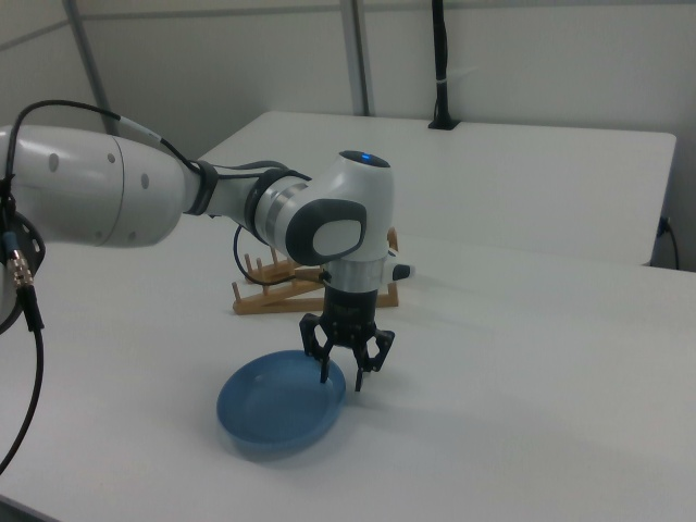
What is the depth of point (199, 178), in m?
0.784
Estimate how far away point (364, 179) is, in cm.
81.2
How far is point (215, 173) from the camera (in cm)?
80.3
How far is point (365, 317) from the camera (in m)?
0.911
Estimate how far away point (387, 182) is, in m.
0.832
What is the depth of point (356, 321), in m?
0.906
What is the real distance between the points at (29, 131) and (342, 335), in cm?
50.7
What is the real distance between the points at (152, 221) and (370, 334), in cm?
39.7
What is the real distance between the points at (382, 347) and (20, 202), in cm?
52.7
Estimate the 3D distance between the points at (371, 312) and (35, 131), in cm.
49.2
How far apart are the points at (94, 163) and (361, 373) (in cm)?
51.4
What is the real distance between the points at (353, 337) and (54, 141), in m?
0.490
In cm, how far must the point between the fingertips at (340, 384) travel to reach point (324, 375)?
2.9
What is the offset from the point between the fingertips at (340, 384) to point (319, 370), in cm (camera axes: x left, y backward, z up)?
3.2, 0.8, 2.3
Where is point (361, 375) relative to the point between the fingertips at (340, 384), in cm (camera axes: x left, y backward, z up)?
-3.1, 2.5, 1.7
